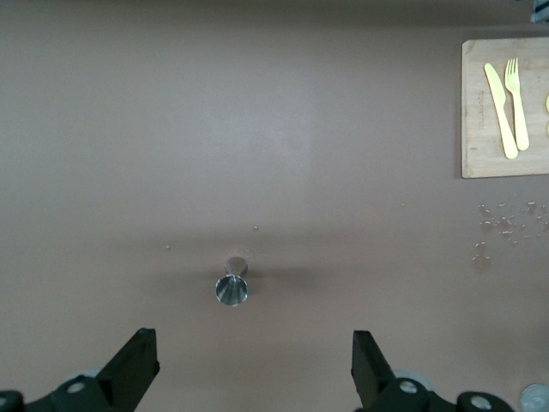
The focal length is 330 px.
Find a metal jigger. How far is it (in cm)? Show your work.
Pixel: (232, 287)
Edges: (217, 281), (245, 281)
Span in the image = 245 - 217 = 28 px
Physical span ≈ 4.2 cm
Distance = focal length * physical span / span in the image = 330 * 4.2 / 28 = 49.5 cm
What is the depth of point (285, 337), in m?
0.620
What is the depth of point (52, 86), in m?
0.540
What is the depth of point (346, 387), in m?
0.641
